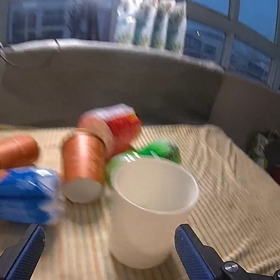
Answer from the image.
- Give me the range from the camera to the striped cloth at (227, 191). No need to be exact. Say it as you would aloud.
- Thirty-three centimetres.
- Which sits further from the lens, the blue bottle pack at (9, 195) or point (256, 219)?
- Point (256, 219).
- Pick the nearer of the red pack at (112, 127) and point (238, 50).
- The red pack at (112, 127).
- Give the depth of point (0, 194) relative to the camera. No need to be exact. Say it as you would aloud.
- Sixteen centimetres.
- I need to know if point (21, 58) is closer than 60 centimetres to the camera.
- Yes.
